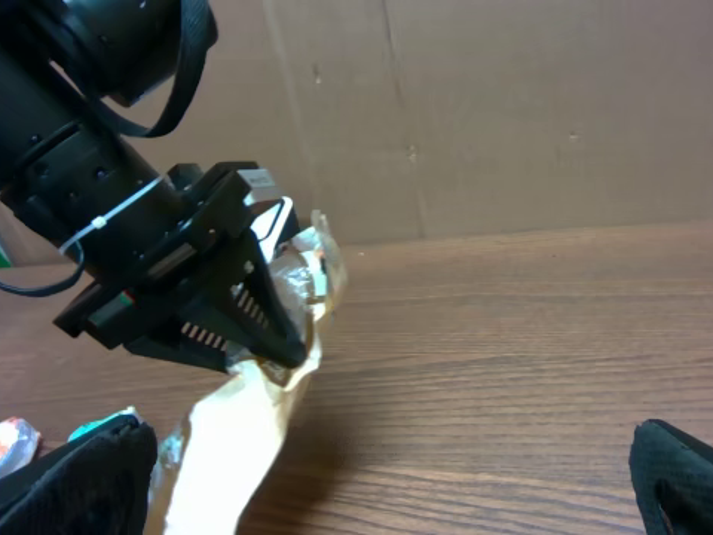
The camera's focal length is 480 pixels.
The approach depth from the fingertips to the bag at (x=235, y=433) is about 4.3 in.
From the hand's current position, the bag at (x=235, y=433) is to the left.
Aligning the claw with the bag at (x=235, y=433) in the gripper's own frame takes 3.2 in left and 4.0 in down.
